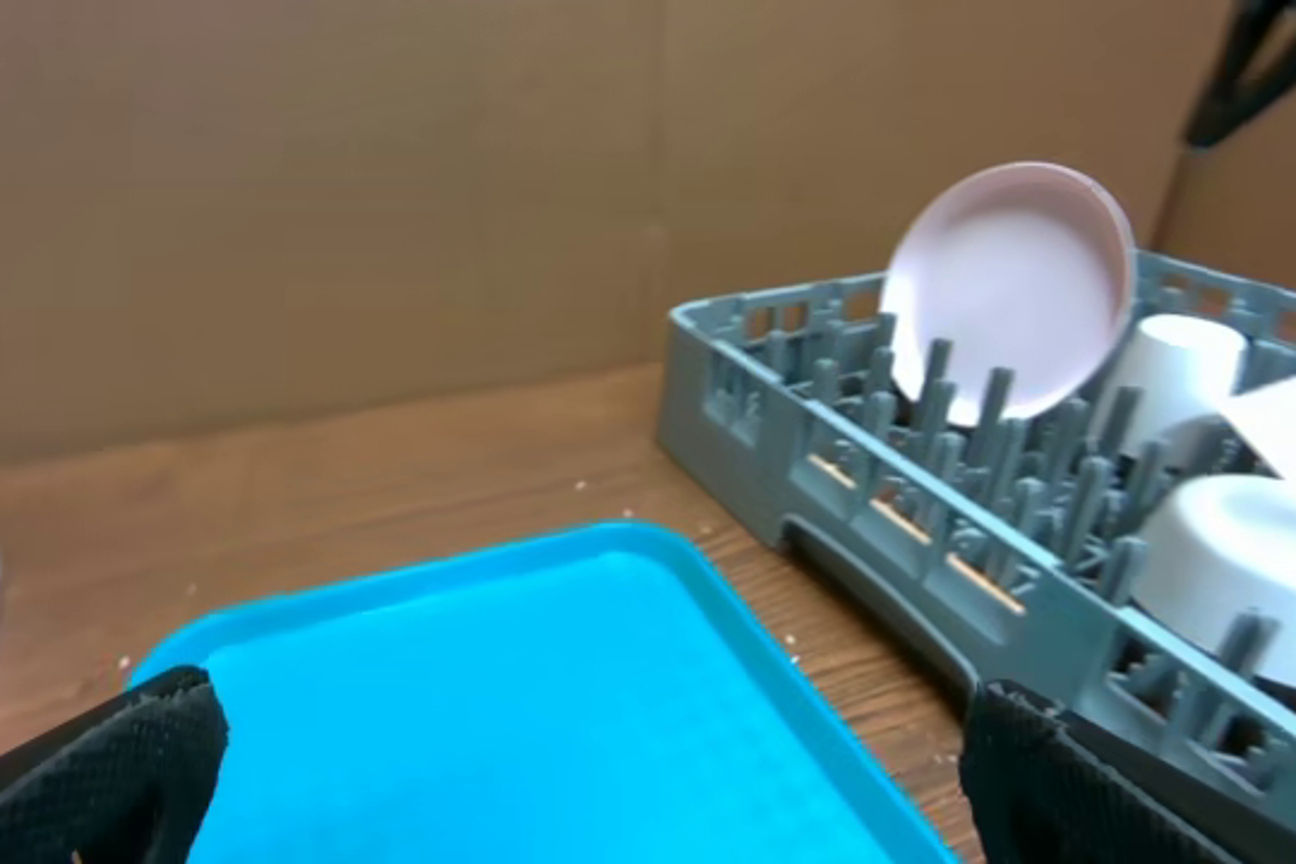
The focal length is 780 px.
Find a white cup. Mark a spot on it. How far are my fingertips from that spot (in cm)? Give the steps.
Where the fingertips would meet: at (587, 709), depth ≈ 9.5 cm
White cup: at (1182, 356), depth ≈ 48.7 cm
Ahead = object depth - fingertip depth = 48.7 - 9.5 = 39.2 cm
Right of the fingertips ≈ 37.1 cm
Down from the fingertips ≈ -8.2 cm
Straight-line distance = √(ahead² + right² + down²) = √(39.2² + 37.1² + (-8.2)²) = 54.6 cm
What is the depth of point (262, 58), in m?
0.511
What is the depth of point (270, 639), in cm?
40.7
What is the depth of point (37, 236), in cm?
51.0
